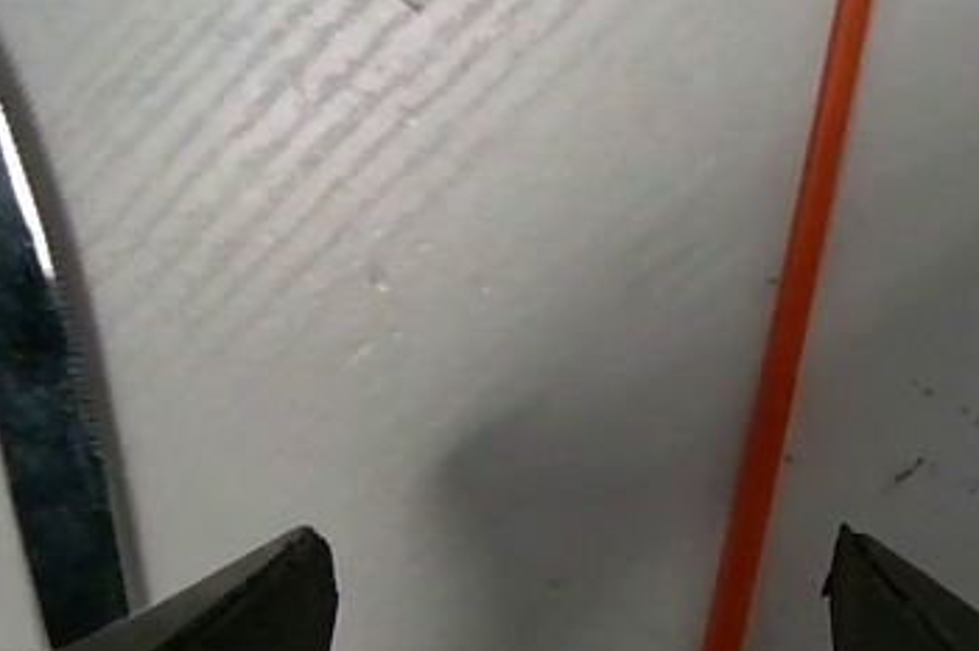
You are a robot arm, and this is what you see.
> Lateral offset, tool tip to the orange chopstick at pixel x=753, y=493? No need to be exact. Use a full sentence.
The arm's lateral step to align the jaws with the orange chopstick at pixel x=753, y=493 is 1 in right.
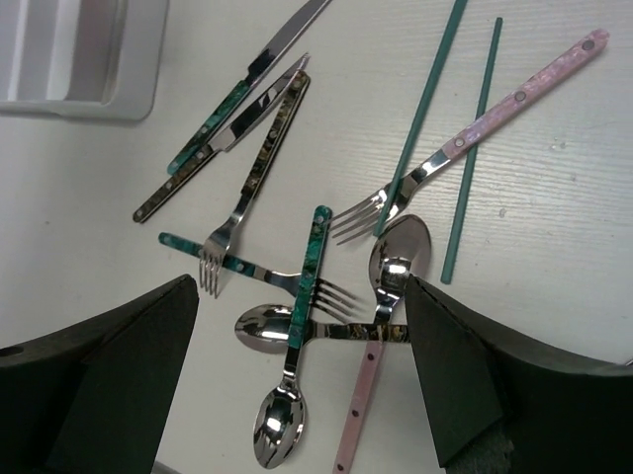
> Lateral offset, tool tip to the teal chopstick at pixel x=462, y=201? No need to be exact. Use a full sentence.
The arm's lateral step to align the jaws with the teal chopstick at pixel x=462, y=201 is 4 in right.
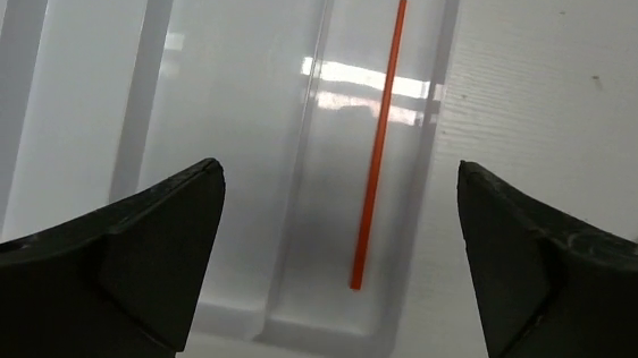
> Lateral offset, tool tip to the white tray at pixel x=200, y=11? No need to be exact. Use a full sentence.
The arm's lateral step to align the jaws with the white tray at pixel x=200, y=11 is 4 in left.
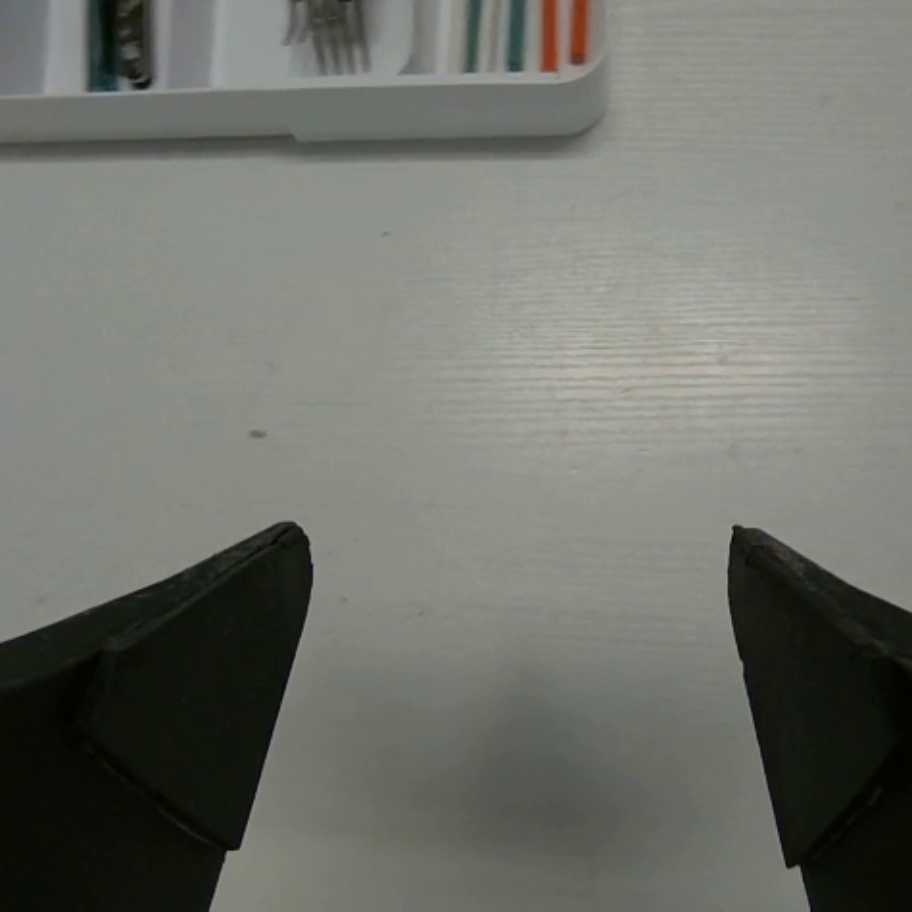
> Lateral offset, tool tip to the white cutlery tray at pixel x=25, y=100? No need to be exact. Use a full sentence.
The arm's lateral step to align the jaws with the white cutlery tray at pixel x=25, y=100 is 8 in left.
